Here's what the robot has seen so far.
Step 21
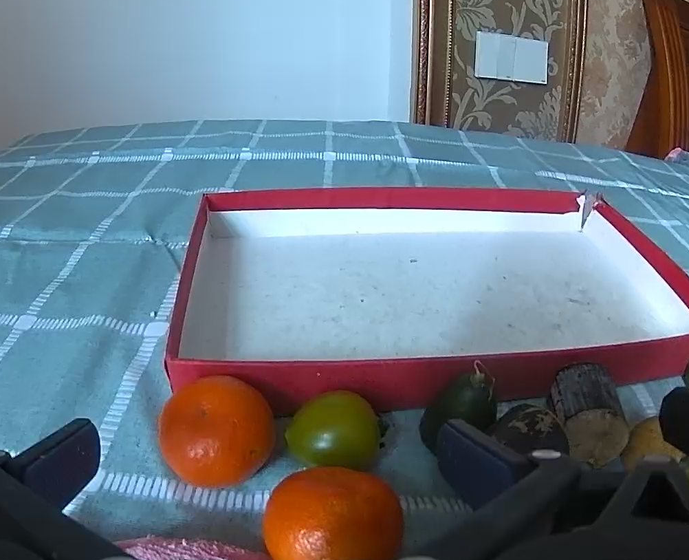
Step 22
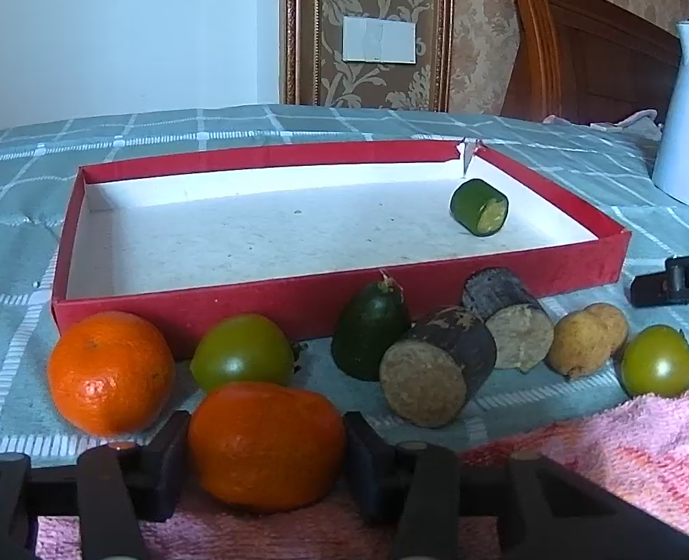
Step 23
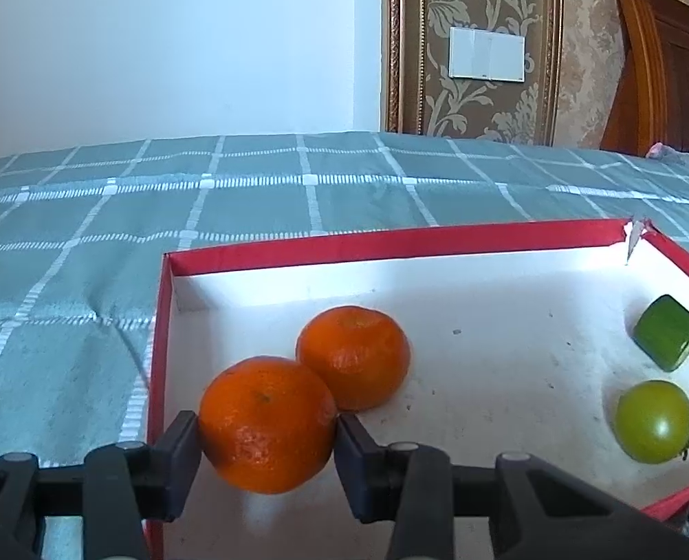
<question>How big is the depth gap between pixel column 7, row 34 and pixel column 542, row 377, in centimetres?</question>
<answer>about 36.9 centimetres</answer>
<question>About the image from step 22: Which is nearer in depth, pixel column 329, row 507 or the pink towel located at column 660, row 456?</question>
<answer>pixel column 329, row 507</answer>
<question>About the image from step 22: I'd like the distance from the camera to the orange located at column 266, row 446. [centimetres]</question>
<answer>about 11.9 centimetres</answer>
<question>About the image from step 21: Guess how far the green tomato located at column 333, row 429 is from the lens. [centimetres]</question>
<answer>about 18.2 centimetres</answer>
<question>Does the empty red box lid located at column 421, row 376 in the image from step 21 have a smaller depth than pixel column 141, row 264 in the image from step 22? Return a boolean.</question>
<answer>true</answer>
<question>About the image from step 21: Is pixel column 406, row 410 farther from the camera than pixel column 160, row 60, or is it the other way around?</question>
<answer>pixel column 160, row 60</answer>
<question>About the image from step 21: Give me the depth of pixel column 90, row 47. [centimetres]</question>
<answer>about 76.7 centimetres</answer>
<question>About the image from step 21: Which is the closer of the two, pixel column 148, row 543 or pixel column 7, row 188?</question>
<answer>pixel column 148, row 543</answer>
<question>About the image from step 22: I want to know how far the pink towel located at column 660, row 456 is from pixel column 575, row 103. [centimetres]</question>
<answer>about 128.9 centimetres</answer>
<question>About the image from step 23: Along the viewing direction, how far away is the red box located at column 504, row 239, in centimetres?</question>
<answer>about 30.1 centimetres</answer>
